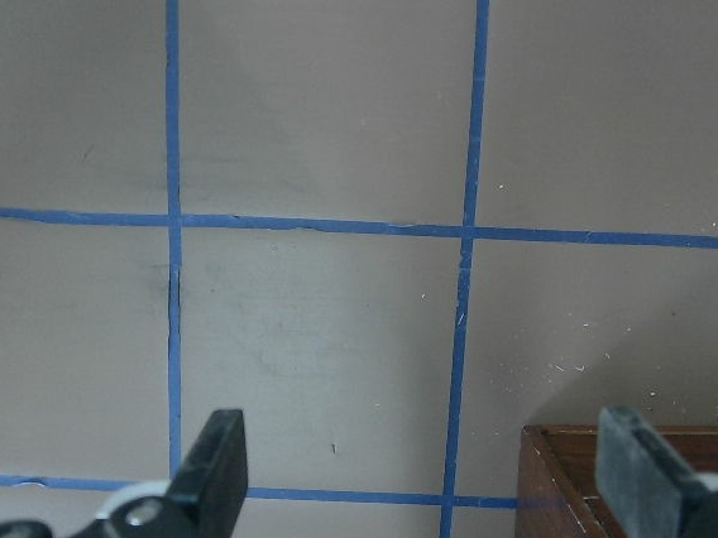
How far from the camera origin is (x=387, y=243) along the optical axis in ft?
1.57

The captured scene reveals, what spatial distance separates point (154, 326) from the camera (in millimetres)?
495

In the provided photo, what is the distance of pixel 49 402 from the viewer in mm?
508

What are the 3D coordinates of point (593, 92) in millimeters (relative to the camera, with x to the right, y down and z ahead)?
(183, -138, 456)

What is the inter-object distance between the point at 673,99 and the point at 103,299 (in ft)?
1.59

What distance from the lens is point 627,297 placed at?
1.568 ft

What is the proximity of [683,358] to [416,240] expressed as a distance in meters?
0.24

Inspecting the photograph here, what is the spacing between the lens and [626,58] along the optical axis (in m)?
0.45

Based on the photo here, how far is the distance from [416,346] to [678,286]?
0.722ft

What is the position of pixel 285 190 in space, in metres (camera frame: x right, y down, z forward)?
(-0.059, -0.063, 0.475)

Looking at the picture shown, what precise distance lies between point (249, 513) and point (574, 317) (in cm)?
32.6

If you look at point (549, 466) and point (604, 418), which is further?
point (549, 466)

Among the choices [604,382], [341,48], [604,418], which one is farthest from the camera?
[604,382]

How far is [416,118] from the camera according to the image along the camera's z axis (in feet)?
1.52

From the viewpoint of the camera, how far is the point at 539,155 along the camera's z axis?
0.46 meters

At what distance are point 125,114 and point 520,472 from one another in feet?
1.43

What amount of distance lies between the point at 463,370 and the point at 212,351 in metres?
0.21

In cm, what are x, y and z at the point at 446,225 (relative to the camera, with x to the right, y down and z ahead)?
(7.1, -3.5, 47.5)

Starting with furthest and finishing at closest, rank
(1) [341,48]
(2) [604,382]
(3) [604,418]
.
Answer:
1. (2) [604,382]
2. (1) [341,48]
3. (3) [604,418]

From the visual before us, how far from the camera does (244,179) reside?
47.4cm

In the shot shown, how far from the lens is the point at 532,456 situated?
461 mm

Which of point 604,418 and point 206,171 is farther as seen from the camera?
point 206,171

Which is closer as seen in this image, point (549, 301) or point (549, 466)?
point (549, 466)
